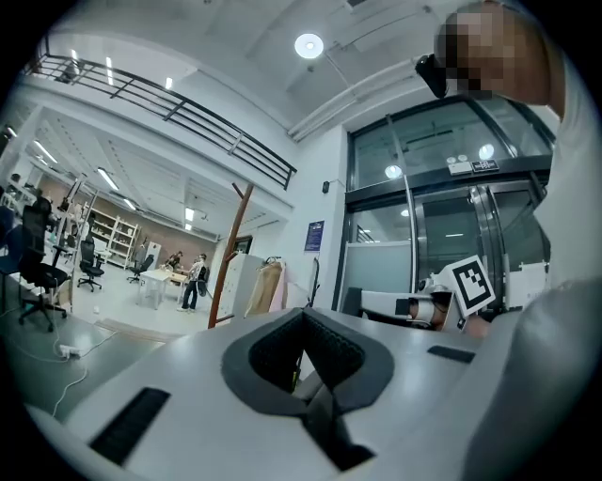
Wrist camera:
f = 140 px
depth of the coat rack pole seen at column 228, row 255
It's 0.61 m away.

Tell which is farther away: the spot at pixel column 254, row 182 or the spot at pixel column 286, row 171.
The more distant is the spot at pixel column 286, row 171.

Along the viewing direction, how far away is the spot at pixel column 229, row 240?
Somewhere near 0.63 m.

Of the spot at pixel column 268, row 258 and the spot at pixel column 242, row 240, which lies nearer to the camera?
Pretty sure it's the spot at pixel column 268, row 258.

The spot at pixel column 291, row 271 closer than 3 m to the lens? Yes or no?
yes

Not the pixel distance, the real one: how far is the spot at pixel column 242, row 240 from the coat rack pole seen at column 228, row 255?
Straight line: 5.03 m.

